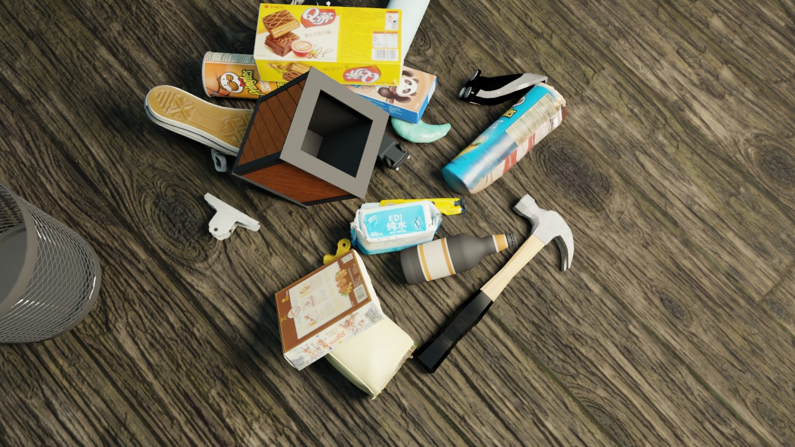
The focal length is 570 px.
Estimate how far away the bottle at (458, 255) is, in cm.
89.1
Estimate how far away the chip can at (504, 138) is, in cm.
95.4
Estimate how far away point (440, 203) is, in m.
0.945
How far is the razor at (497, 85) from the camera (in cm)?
99.5
